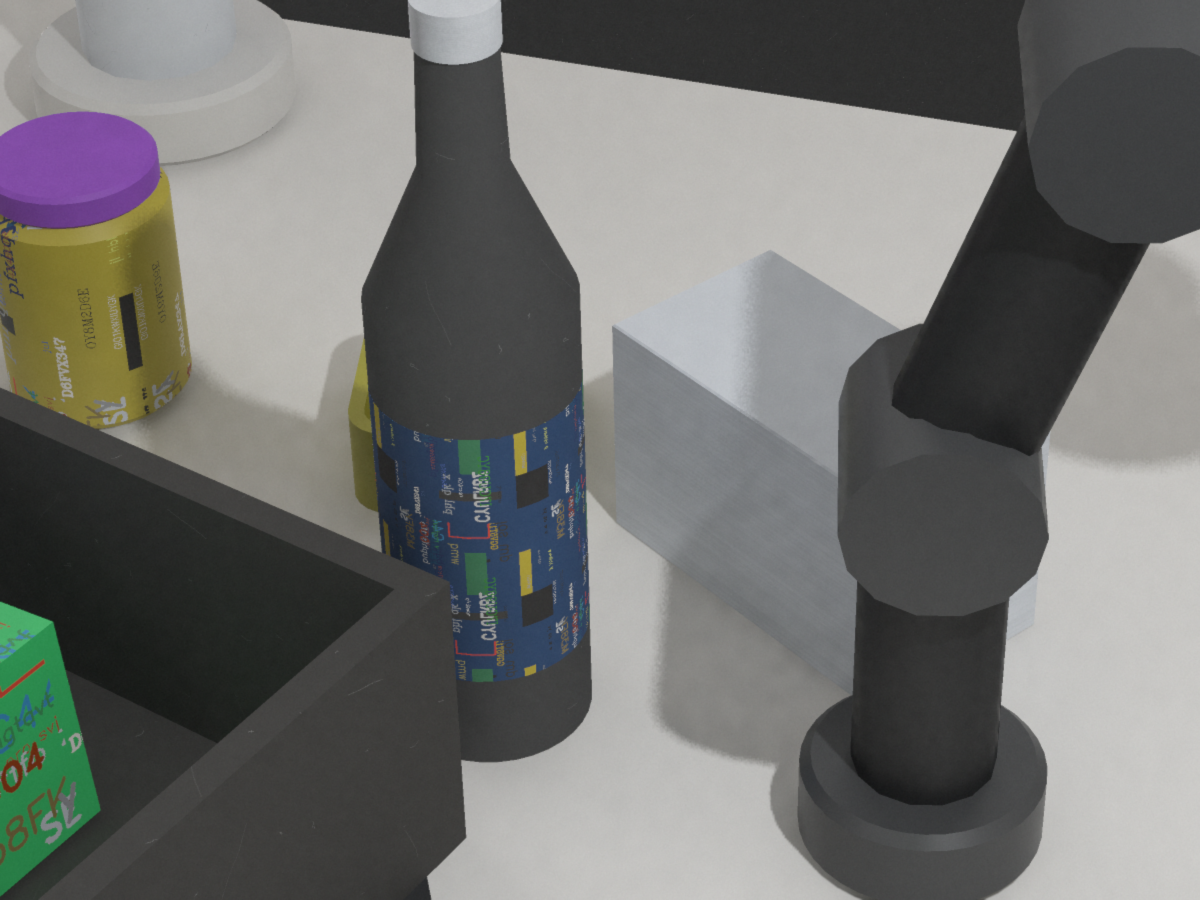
Where along the depth axis is the jar near 90,269, counting from the camera, in centimeters?
123.7

Is the point at 278,6 farther from the camera than the bottle near 483,399, or is it the other way around?
point at 278,6

Work out how far the point at 662,437 is from the camera's viewpoint. [centimeters]
117.6

